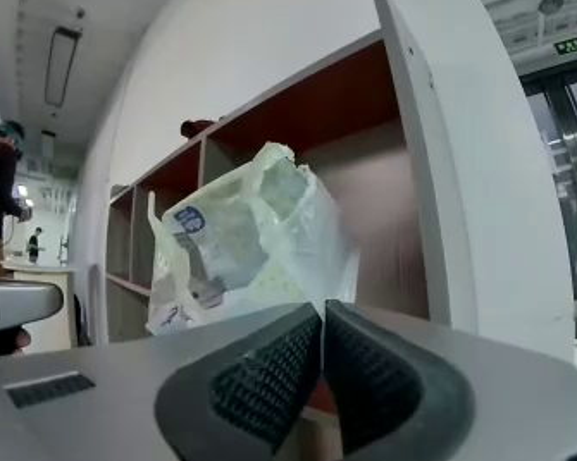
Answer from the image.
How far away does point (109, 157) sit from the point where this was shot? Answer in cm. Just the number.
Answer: 144.1
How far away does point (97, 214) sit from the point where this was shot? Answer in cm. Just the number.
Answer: 153.4
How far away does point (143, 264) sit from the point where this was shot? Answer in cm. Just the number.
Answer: 52.0
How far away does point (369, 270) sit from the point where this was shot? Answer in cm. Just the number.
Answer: 28.2
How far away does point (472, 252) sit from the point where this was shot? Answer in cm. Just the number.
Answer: 21.1
